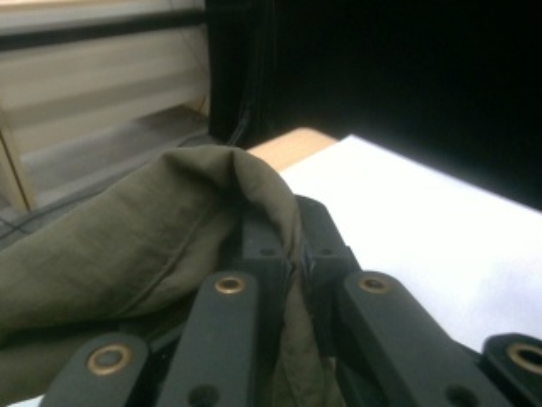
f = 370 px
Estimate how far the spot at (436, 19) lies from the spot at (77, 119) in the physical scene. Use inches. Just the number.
50.1
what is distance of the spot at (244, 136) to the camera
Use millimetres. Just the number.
1595
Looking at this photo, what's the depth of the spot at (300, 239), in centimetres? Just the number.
9.2
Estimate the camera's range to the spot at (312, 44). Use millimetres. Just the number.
1365
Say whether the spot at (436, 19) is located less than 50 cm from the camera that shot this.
No
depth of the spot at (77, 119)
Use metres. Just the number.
1.365
